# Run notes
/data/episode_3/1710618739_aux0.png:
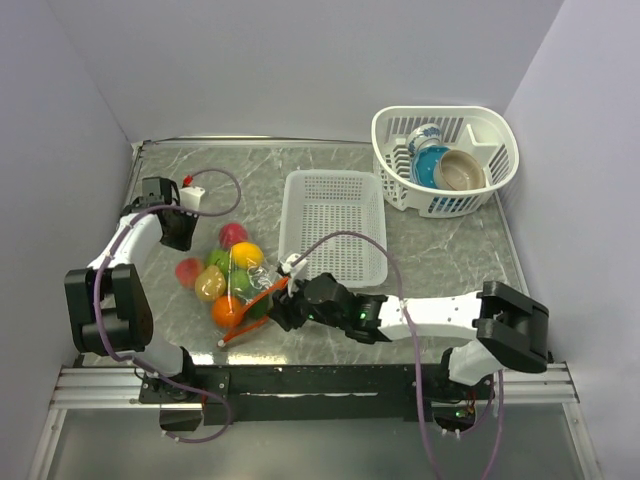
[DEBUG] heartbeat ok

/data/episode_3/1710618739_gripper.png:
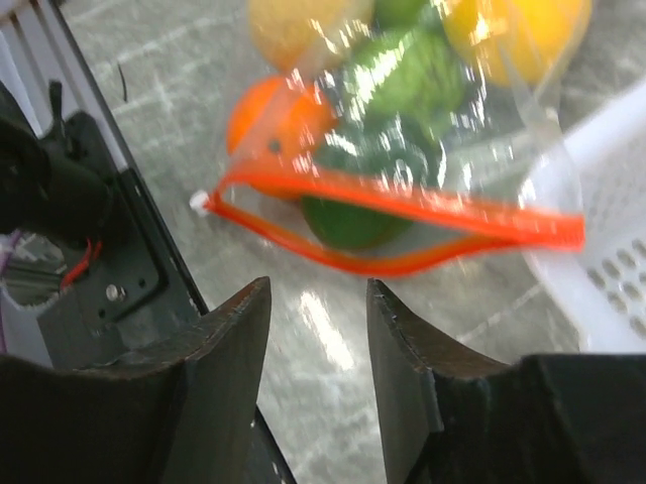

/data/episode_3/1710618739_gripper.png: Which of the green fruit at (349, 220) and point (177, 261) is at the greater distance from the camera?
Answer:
Point (177, 261) is the more distant one.
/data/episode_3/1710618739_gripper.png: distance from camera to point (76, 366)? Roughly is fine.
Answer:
Estimated at 300mm.
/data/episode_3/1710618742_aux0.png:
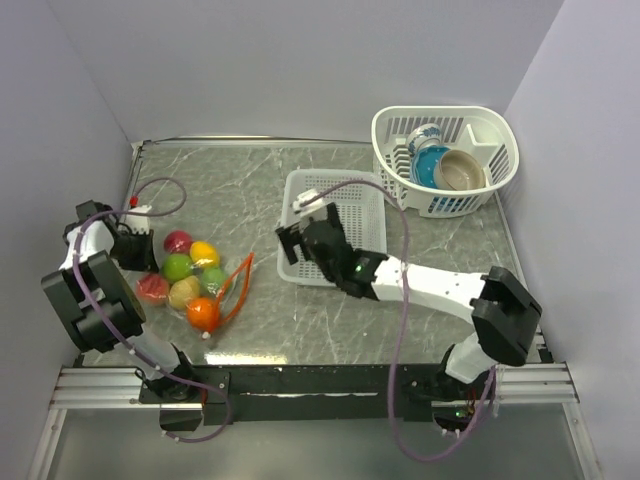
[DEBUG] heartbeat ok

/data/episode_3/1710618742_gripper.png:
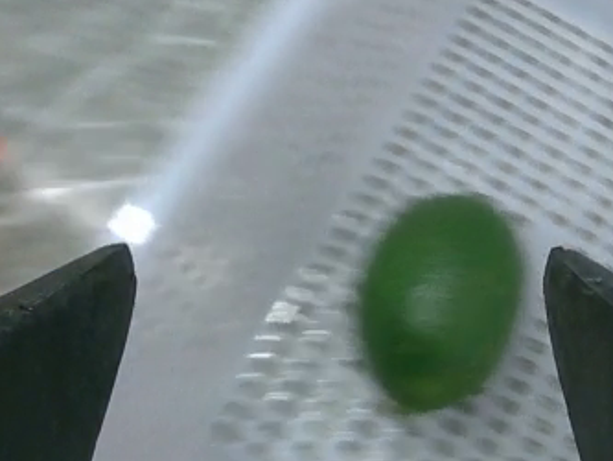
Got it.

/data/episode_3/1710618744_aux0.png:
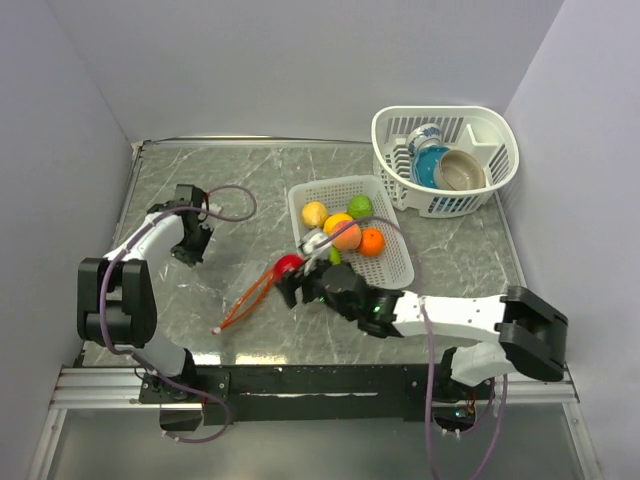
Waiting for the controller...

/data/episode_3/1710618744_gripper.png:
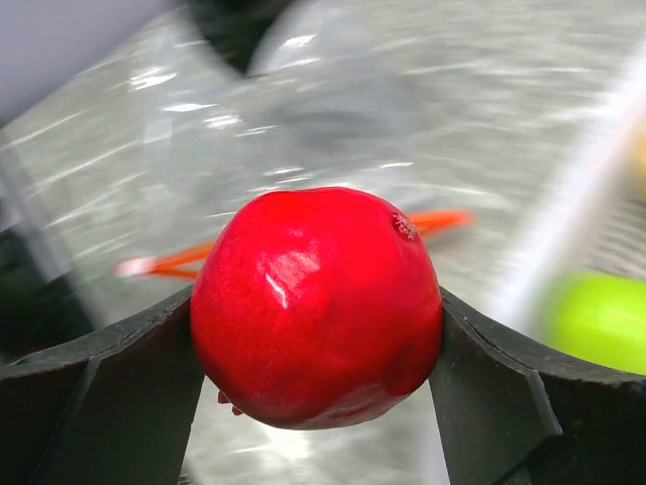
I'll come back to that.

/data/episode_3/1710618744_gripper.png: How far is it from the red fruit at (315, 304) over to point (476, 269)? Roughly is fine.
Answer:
About 241mm.
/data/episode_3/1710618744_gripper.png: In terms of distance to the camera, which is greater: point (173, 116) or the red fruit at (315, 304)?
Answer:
Point (173, 116), by depth.
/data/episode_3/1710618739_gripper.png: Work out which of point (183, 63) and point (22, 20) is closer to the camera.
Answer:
The closer one is point (183, 63).
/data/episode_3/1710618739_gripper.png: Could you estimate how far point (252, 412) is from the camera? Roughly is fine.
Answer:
That's 124mm.
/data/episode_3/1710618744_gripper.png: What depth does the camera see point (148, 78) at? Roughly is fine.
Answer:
I'd estimate 458mm.
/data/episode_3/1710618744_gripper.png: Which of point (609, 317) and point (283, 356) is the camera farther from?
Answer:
Point (609, 317) is deeper.
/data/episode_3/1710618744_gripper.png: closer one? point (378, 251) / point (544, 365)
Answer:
That would be point (544, 365).
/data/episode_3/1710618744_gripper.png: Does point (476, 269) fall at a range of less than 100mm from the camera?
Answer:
nope
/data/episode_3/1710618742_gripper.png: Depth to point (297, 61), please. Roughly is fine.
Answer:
Estimated at 245mm.
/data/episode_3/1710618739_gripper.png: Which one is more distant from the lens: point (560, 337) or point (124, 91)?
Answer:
Point (124, 91).
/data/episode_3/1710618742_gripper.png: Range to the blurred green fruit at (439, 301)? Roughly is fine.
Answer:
Around 263mm.
